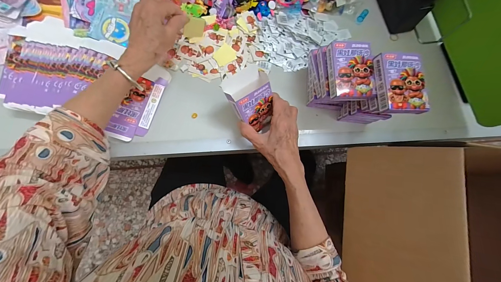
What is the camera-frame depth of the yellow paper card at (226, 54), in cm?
42.5
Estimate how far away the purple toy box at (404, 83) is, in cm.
32.0
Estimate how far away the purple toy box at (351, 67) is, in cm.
33.8
